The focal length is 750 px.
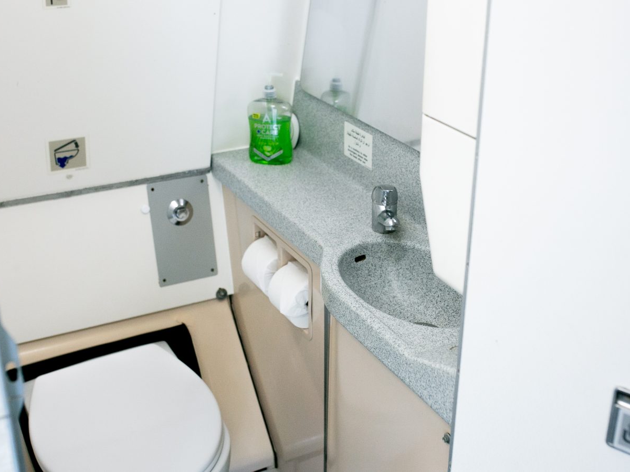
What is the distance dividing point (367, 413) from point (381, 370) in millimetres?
143

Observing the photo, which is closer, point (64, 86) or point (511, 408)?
point (511, 408)

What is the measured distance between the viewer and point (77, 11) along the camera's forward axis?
152 centimetres

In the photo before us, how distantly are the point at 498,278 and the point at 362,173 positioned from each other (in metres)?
0.95

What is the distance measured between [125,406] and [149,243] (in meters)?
0.50

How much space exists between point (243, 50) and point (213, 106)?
16 centimetres

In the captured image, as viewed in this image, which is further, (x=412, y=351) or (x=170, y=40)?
(x=170, y=40)

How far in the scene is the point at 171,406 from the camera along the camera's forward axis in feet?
5.42

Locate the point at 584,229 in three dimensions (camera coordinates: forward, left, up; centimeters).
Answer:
(68, -25, 1)

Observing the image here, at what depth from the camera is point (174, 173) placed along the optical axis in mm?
1950

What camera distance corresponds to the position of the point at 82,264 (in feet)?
6.35

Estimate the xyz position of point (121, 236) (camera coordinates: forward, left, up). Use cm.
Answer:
(196, 50, 0)

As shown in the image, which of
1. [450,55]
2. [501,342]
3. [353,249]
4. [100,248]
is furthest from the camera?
[100,248]

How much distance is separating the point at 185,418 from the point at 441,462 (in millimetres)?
681

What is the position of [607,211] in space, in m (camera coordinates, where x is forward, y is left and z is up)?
(0.66, -0.26, 0.02)

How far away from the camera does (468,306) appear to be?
2.72 feet

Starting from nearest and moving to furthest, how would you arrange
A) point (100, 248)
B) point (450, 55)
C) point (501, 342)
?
point (501, 342) → point (450, 55) → point (100, 248)

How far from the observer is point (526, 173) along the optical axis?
72 cm

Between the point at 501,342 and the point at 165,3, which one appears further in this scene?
the point at 165,3

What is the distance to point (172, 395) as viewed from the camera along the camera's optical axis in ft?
5.53

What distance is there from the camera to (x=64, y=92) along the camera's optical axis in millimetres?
1641

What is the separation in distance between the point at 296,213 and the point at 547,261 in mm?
915

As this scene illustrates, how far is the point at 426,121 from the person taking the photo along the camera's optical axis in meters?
1.03
